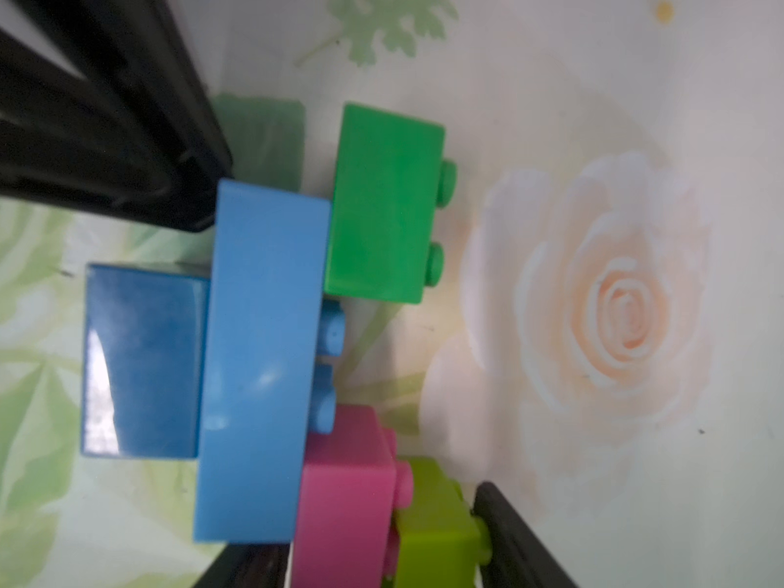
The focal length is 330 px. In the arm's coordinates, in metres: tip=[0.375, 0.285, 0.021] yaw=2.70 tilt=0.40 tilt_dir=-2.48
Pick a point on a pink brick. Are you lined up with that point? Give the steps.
Pink brick: at (344, 503)
Where the gripper would land: (385, 494)
Gap right in the image ≈ -0.013 m
Gap up in the image ≈ 0.013 m (as if seen from straight overhead; perspective puts the point's pixel below the landing spot)
Image right, in the arm's axes = (cos(yaw), sin(yaw)) = (cos(2.70), sin(2.70)) = (-0.904, 0.427)
Image up, in the arm's axes = (-sin(yaw), cos(yaw)) = (-0.427, -0.904)
Move = gap right · image right + gap up · image up = -0.013 · (-0.904, 0.427) + 0.013 · (-0.427, -0.904) = (0.006, -0.017) m
Target = tip + move = (0.375, 0.285) + (0.006, -0.017) = (0.381, 0.268) m
Distance to move = √(0.006² + (-0.017)²) = 0.018 m
Lined up (within 0.02 m)? 0.018 < 0.02, so yes
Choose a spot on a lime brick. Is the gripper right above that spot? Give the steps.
Lime brick: at (435, 529)
Where the gripper would land: (385, 494)
Gap right in the image ≈ 0.009 m
Gap up in the image ≈ 0.003 m
Image right, in the arm's axes = (cos(yaw), sin(yaw)) = (cos(2.70), sin(2.70)) = (-0.904, 0.427)
Image up, in the arm's axes = (-sin(yaw), cos(yaw)) = (-0.427, -0.904)
Move = gap right · image right + gap up · image up = 0.009 · (-0.904, 0.427) + 0.003 · (-0.427, -0.904) = (-0.009, 0.001) m
Target = tip + move = (0.375, 0.285) + (-0.009, 0.001) = (0.366, 0.286) m
Distance to move = √((-0.009)² + 0.001²) = 0.009 m
Lined up (within 0.02 m)? 0.009 < 0.02, so yes
